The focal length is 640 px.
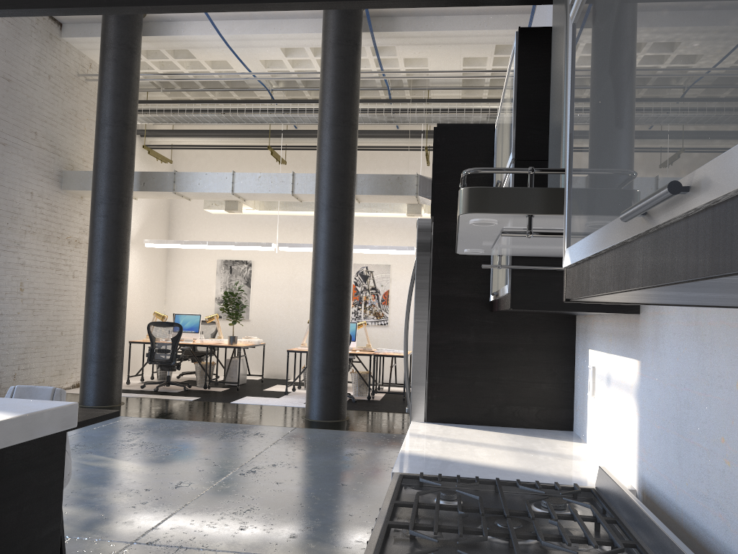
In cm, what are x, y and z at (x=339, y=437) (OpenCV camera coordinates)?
(-32, 163, 693)

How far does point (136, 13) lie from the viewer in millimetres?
1894

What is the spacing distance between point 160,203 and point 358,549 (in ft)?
34.2

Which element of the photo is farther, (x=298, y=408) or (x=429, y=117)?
(x=429, y=117)

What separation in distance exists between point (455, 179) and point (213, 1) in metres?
1.31

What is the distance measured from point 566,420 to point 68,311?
8.95m

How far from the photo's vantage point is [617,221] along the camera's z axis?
0.62 m

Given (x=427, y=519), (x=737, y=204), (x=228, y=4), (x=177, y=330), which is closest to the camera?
(x=737, y=204)

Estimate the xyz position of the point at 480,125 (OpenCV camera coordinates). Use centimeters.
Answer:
(48, -70, 278)

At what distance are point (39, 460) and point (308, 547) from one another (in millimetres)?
1812

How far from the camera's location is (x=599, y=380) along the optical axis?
2.24 m

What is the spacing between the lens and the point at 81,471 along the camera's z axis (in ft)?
16.7

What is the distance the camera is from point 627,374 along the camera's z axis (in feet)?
6.18

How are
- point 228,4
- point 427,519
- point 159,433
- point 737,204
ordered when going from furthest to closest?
point 159,433
point 228,4
point 427,519
point 737,204

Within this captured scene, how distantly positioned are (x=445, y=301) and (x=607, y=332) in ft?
2.56

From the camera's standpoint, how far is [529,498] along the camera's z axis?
172cm

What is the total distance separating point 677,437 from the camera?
1458 millimetres

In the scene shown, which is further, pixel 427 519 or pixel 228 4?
pixel 228 4

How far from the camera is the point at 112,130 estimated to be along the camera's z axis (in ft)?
27.9

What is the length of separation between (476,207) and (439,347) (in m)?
1.69

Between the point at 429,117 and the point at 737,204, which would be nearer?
the point at 737,204

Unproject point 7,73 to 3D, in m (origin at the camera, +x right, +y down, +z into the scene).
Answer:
(-4.69, -2.77, 8.29)

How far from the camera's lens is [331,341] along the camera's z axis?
7.99 meters
